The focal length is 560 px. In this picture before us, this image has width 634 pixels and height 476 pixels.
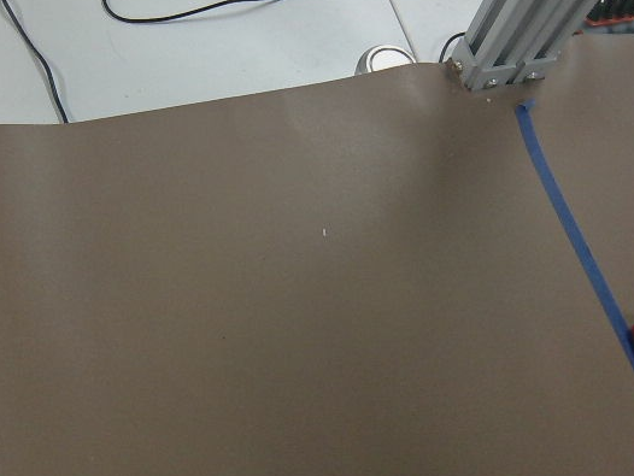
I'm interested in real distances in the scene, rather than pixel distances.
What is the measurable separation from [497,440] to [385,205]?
151 millimetres

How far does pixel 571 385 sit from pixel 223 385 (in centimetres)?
20.1

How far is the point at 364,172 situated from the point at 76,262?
0.19m

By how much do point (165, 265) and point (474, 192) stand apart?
0.20 meters

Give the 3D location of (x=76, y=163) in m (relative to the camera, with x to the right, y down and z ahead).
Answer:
(-0.149, -0.046, 0.343)

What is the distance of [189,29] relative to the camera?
1.740 ft

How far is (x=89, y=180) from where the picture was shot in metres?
0.34

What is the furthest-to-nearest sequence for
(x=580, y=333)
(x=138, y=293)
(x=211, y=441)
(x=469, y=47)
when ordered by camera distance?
(x=469, y=47), (x=580, y=333), (x=138, y=293), (x=211, y=441)

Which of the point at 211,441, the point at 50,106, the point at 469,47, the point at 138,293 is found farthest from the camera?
the point at 50,106

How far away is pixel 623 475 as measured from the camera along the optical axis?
0.32m

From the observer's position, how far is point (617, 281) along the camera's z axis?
361 millimetres

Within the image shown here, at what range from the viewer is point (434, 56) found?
55.7 centimetres

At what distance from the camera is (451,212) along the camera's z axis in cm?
36.5

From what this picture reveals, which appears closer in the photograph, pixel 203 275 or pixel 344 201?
pixel 203 275

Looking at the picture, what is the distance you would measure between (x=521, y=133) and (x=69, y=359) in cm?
32.5

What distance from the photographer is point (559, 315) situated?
0.35 meters

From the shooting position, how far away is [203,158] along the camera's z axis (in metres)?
0.36

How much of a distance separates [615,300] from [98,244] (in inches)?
12.56

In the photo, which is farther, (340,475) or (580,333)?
(580,333)

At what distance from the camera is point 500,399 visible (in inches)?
12.69

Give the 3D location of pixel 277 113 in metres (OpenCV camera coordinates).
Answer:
(-0.027, -0.084, 0.377)

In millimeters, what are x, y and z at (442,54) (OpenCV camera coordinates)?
(125, -182, 555)

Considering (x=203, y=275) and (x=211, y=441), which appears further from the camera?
(x=203, y=275)
